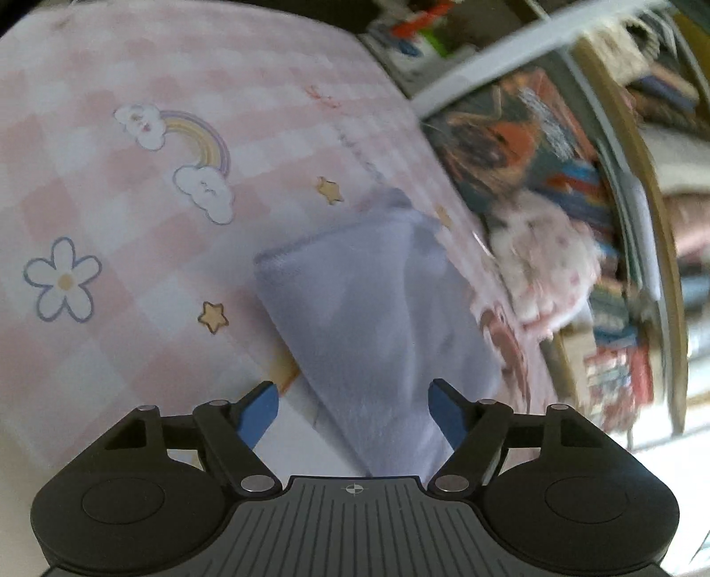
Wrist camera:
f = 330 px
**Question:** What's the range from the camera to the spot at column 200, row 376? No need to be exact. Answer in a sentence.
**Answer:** Along the camera's viewing axis, the spot at column 200, row 376 is 13 cm out.

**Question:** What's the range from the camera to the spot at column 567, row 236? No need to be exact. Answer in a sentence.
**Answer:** Along the camera's viewing axis, the spot at column 567, row 236 is 42 cm out.

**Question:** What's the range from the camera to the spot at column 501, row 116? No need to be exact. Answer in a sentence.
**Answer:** Along the camera's viewing axis, the spot at column 501, row 116 is 40 cm out.

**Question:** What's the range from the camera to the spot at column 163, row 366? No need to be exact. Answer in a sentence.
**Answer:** Along the camera's viewing axis, the spot at column 163, row 366 is 12 cm out.

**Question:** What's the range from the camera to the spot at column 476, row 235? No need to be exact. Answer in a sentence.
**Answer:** Along the camera's viewing axis, the spot at column 476, row 235 is 46 cm out.

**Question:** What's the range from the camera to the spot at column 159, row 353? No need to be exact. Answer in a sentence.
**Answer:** Along the camera's viewing axis, the spot at column 159, row 353 is 12 cm out.

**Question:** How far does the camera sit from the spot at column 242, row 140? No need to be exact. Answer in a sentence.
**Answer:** The distance between the camera and the spot at column 242, row 140 comes out to 19 cm.

